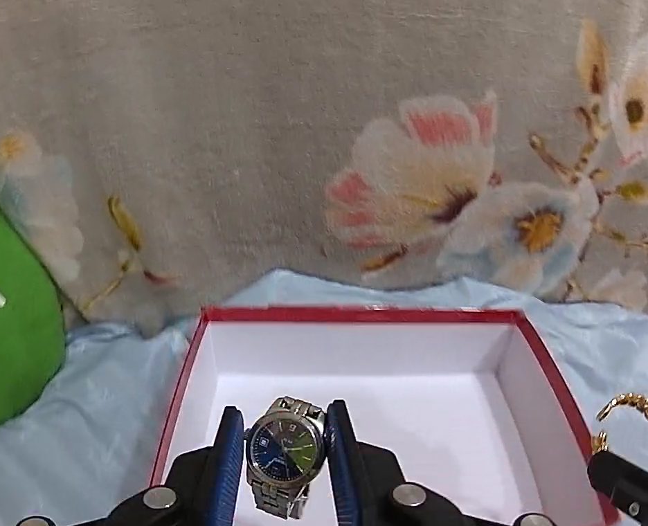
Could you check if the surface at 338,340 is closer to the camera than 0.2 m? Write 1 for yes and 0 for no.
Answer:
0
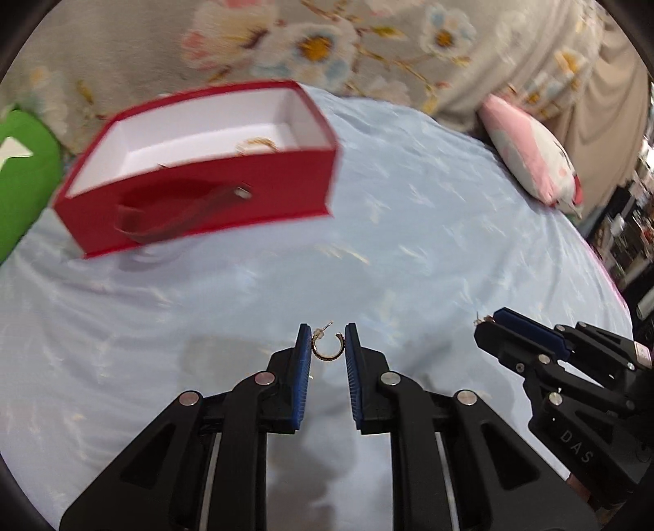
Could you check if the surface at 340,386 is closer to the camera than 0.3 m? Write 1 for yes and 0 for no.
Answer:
1
